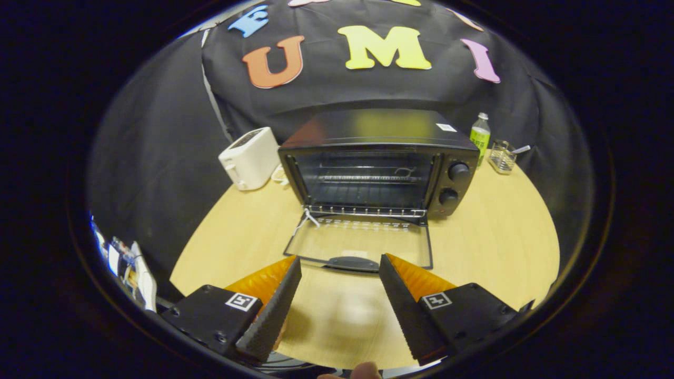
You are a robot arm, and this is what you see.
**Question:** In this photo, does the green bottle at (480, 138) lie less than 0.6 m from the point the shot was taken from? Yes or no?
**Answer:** Yes

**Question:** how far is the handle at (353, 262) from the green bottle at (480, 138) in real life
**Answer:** Roughly 0.48 m.

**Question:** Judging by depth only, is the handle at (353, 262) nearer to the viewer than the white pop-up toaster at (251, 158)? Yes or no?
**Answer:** Yes

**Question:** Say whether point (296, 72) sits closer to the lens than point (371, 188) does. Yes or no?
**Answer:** No

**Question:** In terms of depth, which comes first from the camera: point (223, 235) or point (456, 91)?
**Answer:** It's point (223, 235).

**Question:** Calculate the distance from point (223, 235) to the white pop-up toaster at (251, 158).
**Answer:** That's roughly 0.26 m.

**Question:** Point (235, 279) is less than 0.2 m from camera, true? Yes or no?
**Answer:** No

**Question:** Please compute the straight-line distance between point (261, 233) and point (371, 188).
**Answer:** I get 0.27 m.

